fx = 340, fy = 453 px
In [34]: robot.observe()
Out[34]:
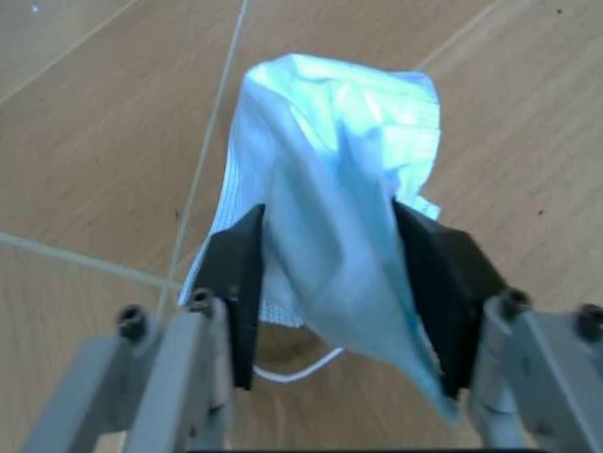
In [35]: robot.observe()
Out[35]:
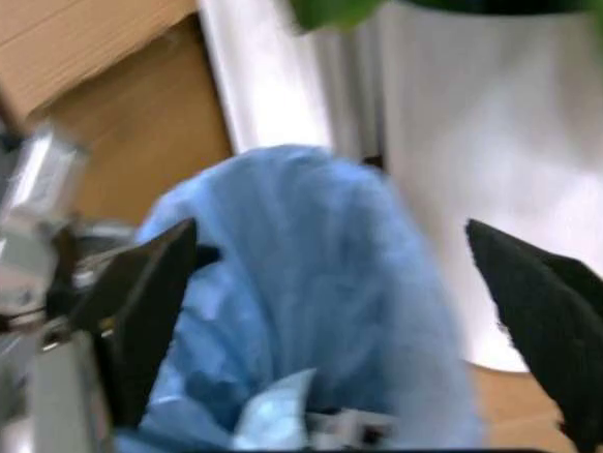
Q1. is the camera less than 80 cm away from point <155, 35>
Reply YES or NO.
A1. YES

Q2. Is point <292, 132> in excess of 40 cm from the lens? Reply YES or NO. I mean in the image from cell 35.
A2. YES

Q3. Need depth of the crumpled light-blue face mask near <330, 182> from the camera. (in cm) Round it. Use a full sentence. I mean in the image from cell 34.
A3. The distance between the lens and the crumpled light-blue face mask near <330, 182> is 13 cm.

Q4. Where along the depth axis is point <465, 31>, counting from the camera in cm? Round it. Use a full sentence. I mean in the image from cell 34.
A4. From the lens, point <465, 31> is about 17 cm away.

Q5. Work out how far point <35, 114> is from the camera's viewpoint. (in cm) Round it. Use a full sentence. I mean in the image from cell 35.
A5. The range from the camera to point <35, 114> is 48 cm.

